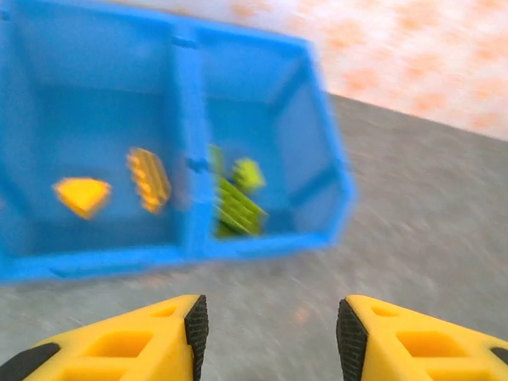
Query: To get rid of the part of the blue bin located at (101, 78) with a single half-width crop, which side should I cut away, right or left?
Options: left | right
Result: left
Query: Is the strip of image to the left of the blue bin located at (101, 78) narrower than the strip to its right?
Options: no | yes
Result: yes
